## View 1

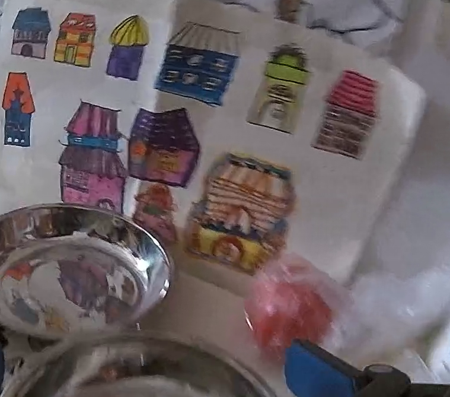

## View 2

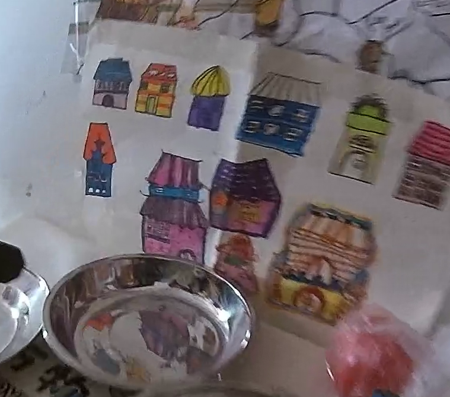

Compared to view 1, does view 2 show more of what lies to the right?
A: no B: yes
A

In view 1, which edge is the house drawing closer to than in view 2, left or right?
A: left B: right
A

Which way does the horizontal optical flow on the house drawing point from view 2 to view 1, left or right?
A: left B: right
A

